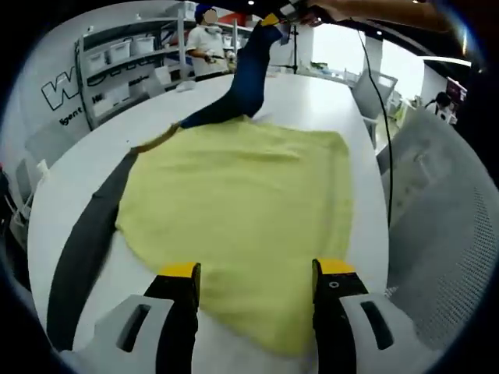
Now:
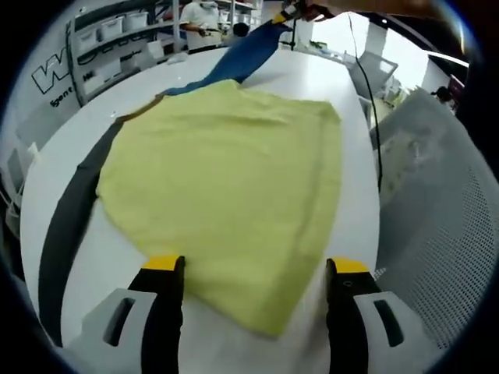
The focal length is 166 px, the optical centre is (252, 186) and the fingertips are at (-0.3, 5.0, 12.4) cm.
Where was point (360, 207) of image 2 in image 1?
[371, 235]
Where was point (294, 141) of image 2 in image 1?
[307, 177]
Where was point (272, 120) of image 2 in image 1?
[284, 155]
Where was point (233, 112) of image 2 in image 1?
[247, 149]
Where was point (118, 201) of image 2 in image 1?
[138, 234]
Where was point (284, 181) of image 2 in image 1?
[299, 219]
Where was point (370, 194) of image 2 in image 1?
[380, 221]
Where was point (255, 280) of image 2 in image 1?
[271, 306]
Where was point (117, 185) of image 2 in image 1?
[136, 219]
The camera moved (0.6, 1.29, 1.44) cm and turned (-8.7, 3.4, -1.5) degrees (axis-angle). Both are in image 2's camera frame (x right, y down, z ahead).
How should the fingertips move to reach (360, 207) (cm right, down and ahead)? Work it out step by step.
In image 1: (371, 235)
Lens distortion: too large to triangulate
Estimated depth: about 15.6 cm
Right of the camera: about 12.0 cm
Down from the camera: about 2.4 cm
From the fingertips = (right, down, depth) - fingertips = (12.0, 2.4, 15.6) - (-0.3, 5.0, 12.4) = (12.3, -2.6, 3.2) cm
Between the fingers? no
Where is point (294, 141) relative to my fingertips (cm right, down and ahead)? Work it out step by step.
In image 1: (307, 177)
Lens distortion: too large to triangulate
Estimated depth: about 21.1 cm
Right of the camera: about 5.5 cm
Down from the camera: about -6.0 cm
From the fingertips = (right, down, depth) - fingertips = (5.5, -6.0, 21.1) - (-0.3, 5.0, 12.4) = (5.8, -11.0, 8.7) cm
Between the fingers? no
